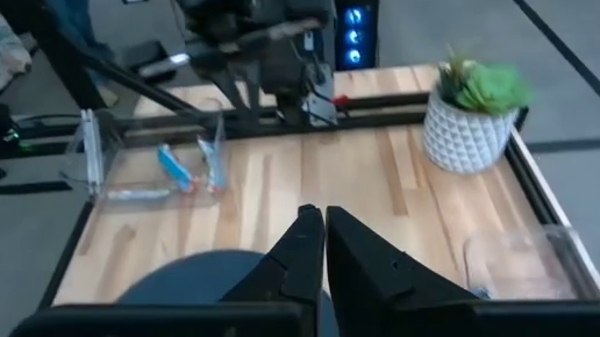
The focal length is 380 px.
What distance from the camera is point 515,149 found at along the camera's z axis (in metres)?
0.634

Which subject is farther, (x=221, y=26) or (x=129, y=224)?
(x=129, y=224)

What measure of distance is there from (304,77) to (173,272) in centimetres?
37.7

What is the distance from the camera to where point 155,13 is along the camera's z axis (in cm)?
282.4

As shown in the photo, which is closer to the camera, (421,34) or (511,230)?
(511,230)

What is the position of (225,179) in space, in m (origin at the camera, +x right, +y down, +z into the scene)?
(-0.133, 0.019, 0.670)

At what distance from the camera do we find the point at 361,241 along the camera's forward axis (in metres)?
0.083

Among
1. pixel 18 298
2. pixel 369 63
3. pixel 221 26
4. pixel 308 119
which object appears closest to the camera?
pixel 221 26

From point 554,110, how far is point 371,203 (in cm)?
171.3

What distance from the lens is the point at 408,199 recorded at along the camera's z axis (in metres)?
0.609

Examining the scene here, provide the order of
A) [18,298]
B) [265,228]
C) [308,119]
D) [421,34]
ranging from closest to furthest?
[265,228] → [308,119] → [18,298] → [421,34]

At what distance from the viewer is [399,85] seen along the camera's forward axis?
31.33 inches

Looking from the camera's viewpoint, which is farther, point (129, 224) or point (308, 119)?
point (308, 119)

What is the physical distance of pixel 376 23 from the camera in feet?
6.458

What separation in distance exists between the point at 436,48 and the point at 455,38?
16.0 centimetres

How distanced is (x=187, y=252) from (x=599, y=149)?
6.081 ft

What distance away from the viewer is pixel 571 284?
1.619 feet

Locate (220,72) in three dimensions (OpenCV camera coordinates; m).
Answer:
(-0.071, -0.085, 0.334)

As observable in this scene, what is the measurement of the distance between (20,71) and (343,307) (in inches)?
133.97

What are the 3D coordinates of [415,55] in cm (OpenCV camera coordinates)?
(69.6, -68.3, 227.5)

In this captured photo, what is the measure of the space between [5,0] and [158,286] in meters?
0.461

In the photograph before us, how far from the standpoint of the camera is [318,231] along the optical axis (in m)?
0.087

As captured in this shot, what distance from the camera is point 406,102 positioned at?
741 mm
